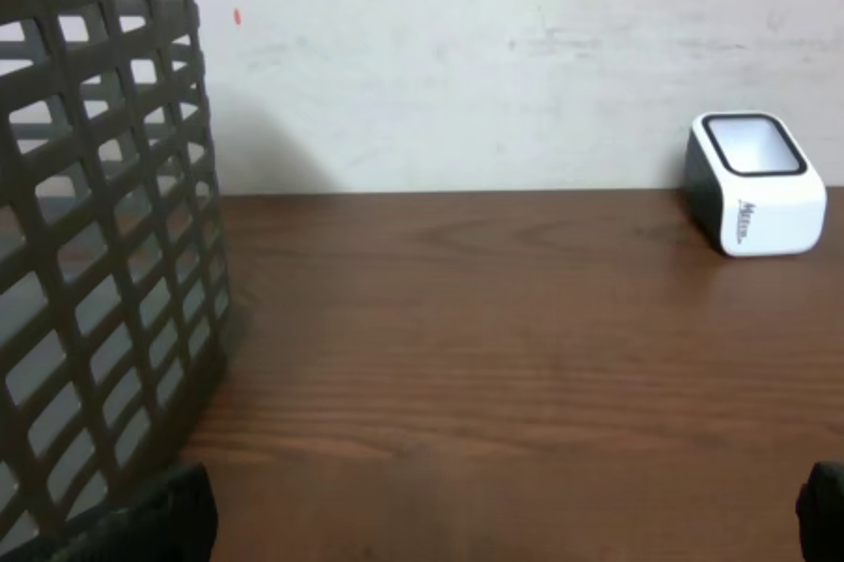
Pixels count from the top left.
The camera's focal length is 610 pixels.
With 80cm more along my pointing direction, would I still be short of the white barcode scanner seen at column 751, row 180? No
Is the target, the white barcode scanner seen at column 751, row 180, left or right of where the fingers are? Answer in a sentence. The lateral correction needed for the white barcode scanner seen at column 751, row 180 is to the right.
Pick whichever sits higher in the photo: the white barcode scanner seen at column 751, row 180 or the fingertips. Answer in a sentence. In the photo, the white barcode scanner seen at column 751, row 180 appears higher than the fingertips.
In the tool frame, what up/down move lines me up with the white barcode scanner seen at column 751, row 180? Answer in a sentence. The up/down move of the end effector in its own frame that lines it up with the white barcode scanner seen at column 751, row 180 is 6.6cm down.
